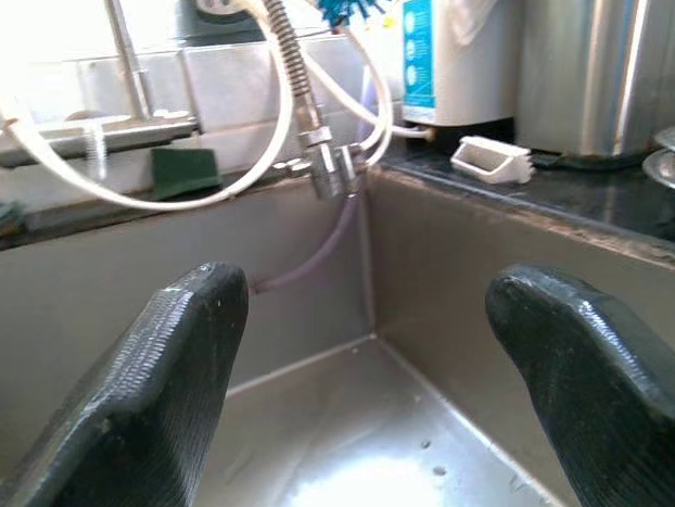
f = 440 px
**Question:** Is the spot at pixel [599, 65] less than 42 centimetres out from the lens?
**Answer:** yes

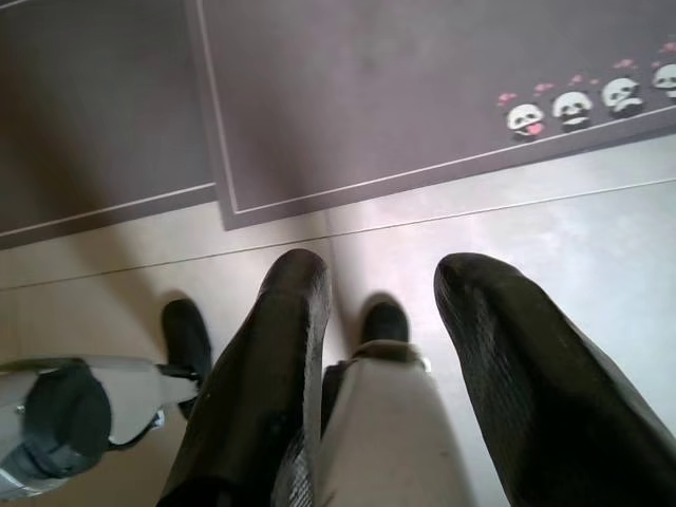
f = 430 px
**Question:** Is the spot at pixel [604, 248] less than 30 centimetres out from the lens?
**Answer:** no

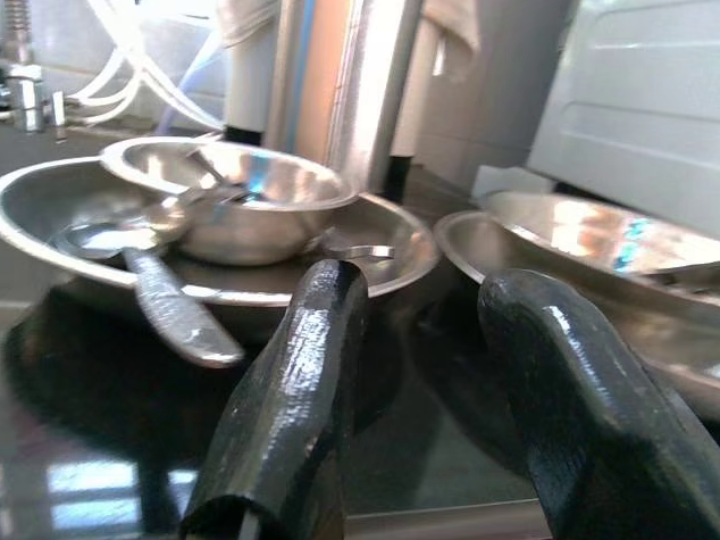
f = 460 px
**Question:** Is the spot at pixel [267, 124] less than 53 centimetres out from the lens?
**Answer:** yes

